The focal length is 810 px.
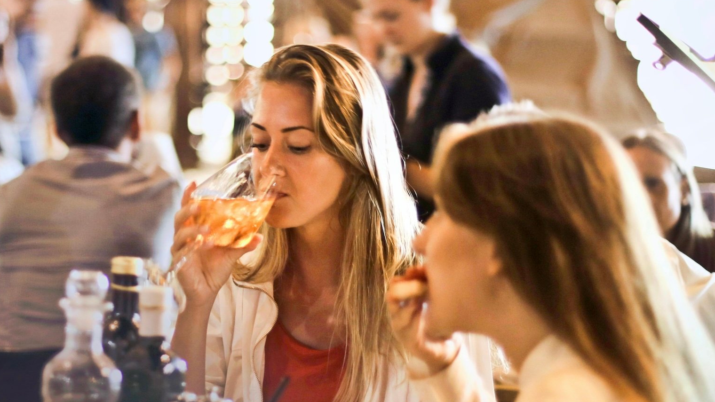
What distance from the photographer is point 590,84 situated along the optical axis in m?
4.32

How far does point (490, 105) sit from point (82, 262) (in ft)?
5.21

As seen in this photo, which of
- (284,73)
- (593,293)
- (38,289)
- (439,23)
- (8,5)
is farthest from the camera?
(8,5)

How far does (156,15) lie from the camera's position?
6431mm

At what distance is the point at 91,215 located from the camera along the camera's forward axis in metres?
2.47

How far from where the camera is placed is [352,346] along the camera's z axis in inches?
60.5

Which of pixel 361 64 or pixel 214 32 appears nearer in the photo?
pixel 361 64

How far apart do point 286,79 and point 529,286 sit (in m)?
0.87

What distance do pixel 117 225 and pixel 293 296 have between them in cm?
103

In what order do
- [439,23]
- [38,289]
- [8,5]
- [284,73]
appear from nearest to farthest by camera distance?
1. [284,73]
2. [38,289]
3. [439,23]
4. [8,5]

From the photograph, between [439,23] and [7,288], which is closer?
[7,288]

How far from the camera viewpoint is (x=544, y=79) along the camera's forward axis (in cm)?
453

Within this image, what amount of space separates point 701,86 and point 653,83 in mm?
350

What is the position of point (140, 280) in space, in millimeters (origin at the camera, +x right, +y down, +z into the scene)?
(-273, 100, 1034)

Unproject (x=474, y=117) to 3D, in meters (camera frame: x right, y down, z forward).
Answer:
(0.44, -0.31, 3.06)

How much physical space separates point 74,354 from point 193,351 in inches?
19.5

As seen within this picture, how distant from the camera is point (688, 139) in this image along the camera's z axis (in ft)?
12.2

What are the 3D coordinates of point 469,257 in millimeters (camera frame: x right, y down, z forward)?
(122, 61, 884)

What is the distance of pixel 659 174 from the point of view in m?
2.68

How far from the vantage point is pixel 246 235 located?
54.8 inches

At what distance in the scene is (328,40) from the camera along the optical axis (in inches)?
207

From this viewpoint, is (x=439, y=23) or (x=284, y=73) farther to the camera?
(x=439, y=23)

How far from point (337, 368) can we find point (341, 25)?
4.00 meters
